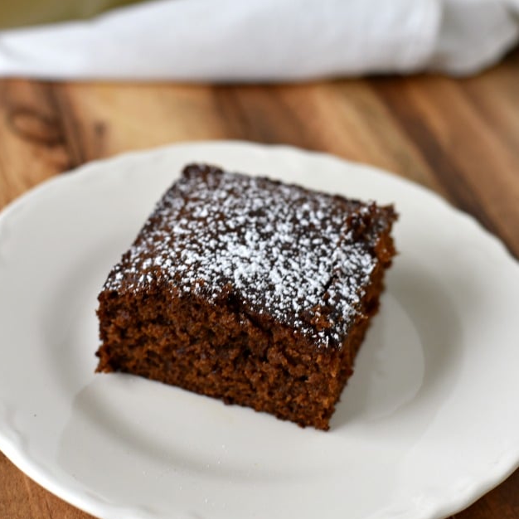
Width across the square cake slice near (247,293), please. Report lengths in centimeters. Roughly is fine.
6 centimeters
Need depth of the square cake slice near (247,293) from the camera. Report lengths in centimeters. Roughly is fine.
40 centimeters
